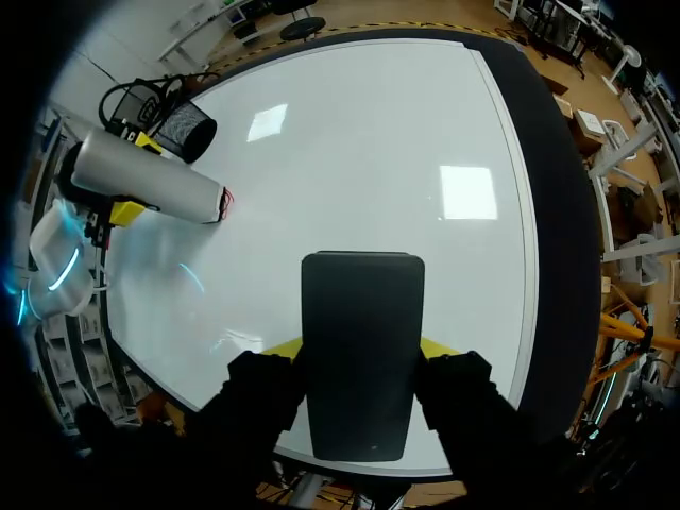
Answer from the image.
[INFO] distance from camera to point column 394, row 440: 8 cm
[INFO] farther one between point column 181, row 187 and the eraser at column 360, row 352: Point column 181, row 187
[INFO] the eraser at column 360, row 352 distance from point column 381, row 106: 24 cm
